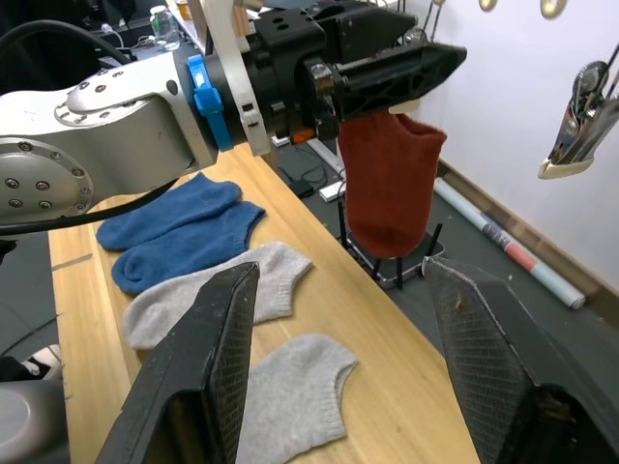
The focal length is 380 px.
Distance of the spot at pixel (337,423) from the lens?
Its depth is about 0.306 meters.
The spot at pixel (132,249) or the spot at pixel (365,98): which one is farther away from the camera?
The farther one is the spot at pixel (132,249).
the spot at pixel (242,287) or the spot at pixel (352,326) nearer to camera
The nearer one is the spot at pixel (242,287).
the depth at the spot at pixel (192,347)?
Looks like 0.066 meters.
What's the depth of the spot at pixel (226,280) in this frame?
Around 0.084 meters.
